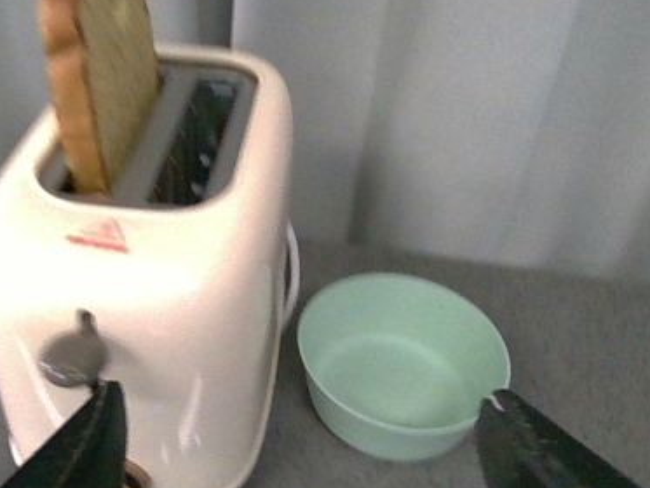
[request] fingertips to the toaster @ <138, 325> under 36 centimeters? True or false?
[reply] True
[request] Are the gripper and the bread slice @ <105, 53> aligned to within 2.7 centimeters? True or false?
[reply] False
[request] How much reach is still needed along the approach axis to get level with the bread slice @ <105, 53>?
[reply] Approximately 240 millimeters
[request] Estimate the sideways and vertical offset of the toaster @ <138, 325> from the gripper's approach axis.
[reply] Left by 45 millimeters and down by 80 millimeters
